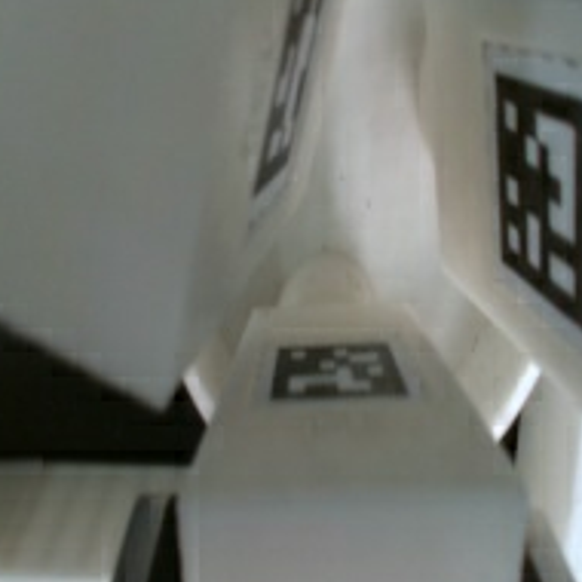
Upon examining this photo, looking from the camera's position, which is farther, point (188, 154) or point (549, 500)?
point (549, 500)

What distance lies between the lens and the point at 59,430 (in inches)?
6.21

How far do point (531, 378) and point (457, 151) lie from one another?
4.0 centimetres

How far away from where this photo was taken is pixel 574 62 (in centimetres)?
6.6

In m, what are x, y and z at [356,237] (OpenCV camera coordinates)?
(0.018, -0.008, 0.134)

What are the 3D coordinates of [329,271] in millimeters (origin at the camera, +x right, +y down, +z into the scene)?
(11, -3, 132)

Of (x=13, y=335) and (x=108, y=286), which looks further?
(x=13, y=335)

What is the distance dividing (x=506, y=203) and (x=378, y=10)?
4.9 cm

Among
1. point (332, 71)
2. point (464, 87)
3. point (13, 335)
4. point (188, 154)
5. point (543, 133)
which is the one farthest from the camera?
point (13, 335)

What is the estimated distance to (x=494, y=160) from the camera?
8.9 cm

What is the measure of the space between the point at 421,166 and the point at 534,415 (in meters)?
0.05

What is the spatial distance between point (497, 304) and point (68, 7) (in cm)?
8.2

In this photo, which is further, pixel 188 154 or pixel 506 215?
pixel 506 215

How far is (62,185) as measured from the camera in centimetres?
5.0

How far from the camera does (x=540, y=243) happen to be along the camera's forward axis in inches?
3.14

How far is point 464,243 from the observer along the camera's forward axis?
0.11m

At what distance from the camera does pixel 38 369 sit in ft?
0.50

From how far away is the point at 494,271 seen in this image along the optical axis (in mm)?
96

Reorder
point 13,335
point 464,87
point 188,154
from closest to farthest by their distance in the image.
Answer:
point 188,154 → point 464,87 → point 13,335

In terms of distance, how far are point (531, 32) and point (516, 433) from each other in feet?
0.29

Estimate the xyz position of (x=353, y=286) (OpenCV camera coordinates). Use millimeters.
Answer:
(17, -1, 130)

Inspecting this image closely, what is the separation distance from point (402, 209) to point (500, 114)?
48 mm

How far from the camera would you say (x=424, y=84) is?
4.90 inches
